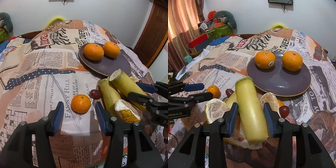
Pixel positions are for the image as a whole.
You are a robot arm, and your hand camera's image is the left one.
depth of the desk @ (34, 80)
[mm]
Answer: 149mm
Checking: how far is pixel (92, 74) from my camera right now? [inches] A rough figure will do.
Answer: 8in
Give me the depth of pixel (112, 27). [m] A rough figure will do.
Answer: 1.35m
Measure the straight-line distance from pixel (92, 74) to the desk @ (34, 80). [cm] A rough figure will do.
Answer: 14cm
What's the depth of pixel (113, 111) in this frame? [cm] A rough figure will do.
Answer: 13cm
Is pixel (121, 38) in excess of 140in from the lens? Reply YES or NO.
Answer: NO
